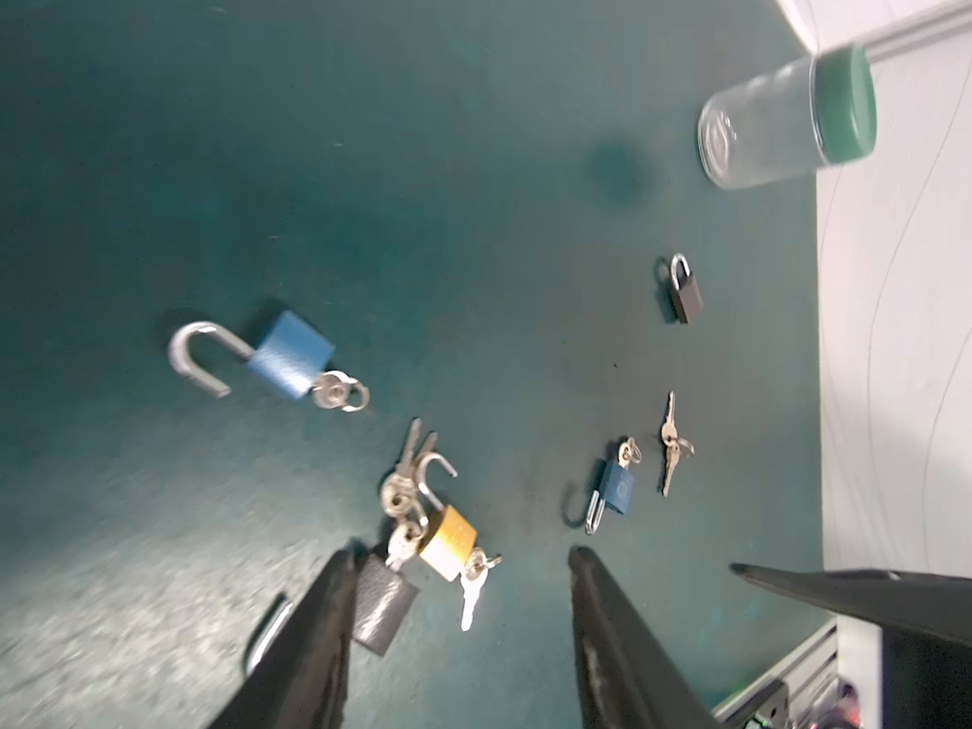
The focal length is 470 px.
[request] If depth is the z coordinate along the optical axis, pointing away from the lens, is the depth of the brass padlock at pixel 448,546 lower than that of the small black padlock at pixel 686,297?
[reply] yes
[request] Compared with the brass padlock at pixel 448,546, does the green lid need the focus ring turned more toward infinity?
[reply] yes
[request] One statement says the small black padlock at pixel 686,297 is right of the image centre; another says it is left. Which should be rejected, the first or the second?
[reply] the second
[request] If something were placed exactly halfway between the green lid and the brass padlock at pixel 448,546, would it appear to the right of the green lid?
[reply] no
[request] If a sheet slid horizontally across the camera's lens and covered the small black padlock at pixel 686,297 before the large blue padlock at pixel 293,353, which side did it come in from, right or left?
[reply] right
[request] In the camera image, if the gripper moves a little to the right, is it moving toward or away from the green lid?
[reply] toward
